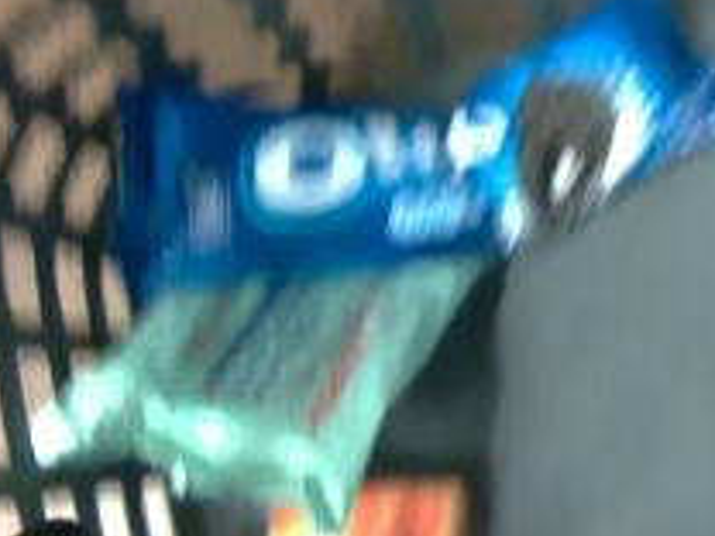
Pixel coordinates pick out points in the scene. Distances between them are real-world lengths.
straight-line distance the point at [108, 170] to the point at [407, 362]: 3.9 inches.
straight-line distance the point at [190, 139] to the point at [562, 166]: 4.1 inches.
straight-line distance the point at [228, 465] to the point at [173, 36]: 4.3 inches.
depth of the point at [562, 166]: 12.9 inches.
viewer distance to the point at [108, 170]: 13.0 inches.
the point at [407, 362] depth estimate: 12.3 inches.
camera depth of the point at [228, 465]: 11.6 inches.
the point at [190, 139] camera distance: 12.4 inches.
